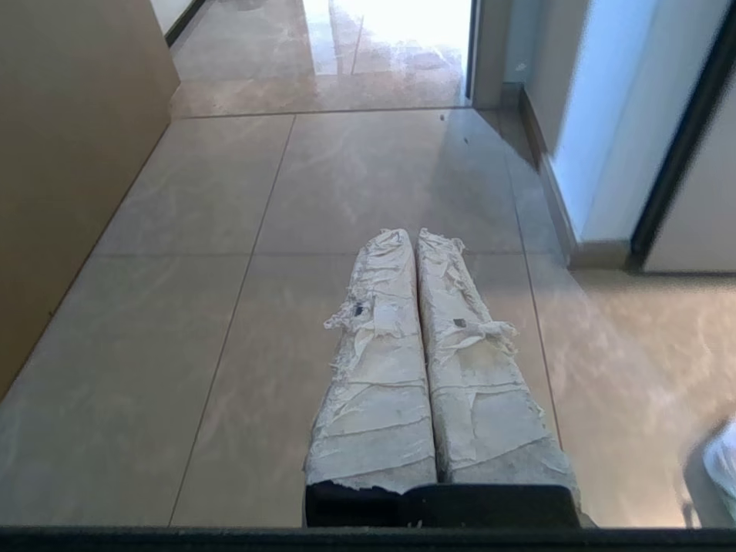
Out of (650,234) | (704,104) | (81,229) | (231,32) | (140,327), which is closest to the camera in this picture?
(704,104)

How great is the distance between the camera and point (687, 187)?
32.64 inches

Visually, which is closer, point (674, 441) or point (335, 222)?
point (674, 441)

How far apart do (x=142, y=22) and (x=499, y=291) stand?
50.68 inches

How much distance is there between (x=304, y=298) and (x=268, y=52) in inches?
48.48

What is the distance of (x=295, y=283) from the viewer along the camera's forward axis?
106.1 centimetres

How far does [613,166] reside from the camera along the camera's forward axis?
0.857 meters

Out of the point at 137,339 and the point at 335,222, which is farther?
the point at 335,222

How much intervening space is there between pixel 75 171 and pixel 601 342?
45.64 inches

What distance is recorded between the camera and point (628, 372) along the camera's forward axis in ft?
2.830

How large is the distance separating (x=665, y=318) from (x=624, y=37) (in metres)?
0.505

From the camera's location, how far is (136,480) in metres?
0.798

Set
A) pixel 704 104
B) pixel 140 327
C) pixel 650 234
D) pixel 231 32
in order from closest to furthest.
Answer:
pixel 704 104 < pixel 650 234 < pixel 140 327 < pixel 231 32

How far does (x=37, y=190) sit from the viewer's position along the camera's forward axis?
99.9cm

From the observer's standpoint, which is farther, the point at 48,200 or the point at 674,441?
the point at 48,200

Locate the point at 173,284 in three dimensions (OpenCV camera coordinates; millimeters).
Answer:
(-426, 19, 1085)

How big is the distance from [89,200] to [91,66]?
1.049 ft

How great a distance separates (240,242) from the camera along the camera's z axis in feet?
3.811

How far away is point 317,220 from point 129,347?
0.492 metres

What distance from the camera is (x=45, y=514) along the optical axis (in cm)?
77.1

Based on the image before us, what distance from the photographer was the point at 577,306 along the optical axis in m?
0.965

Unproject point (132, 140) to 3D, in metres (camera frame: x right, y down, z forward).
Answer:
(-0.636, -0.364, 1.332)

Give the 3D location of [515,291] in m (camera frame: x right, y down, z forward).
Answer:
(0.297, 0.030, 1.003)
